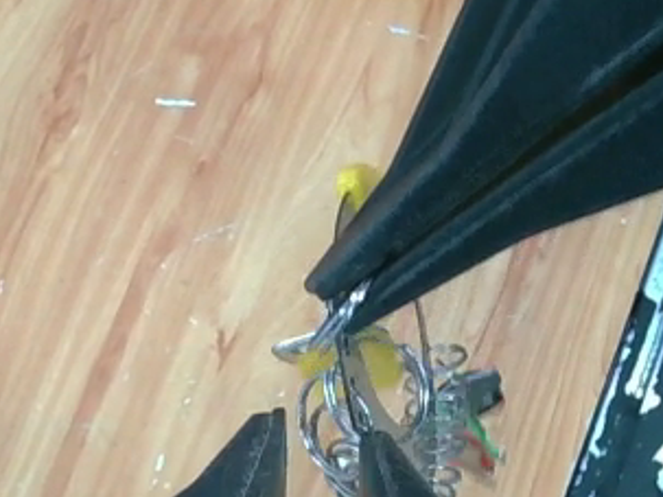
<question>Find a yellow-headed key. Give the pixel, then the depth in inches.</question>
<answer>(x=340, y=362), 6 inches</answer>
<question>Judging by depth only, is point (x=635, y=160) nearer to the viewer than point (x=539, y=493)?</question>
<answer>Yes</answer>
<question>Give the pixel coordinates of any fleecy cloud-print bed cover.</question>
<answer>No fleecy cloud-print bed cover in this image</answer>
